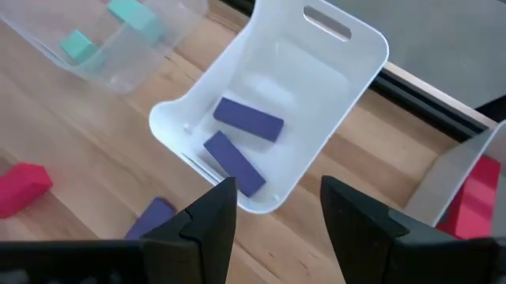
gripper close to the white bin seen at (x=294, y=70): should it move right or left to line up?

right

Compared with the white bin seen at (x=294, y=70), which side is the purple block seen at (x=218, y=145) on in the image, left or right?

left

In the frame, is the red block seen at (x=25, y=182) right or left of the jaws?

left

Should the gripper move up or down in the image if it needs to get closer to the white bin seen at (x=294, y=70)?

up

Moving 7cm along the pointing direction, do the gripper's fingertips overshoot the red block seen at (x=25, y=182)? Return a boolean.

false

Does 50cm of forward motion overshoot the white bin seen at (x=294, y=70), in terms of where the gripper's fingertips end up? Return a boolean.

true

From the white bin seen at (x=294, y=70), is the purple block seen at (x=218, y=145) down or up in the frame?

down

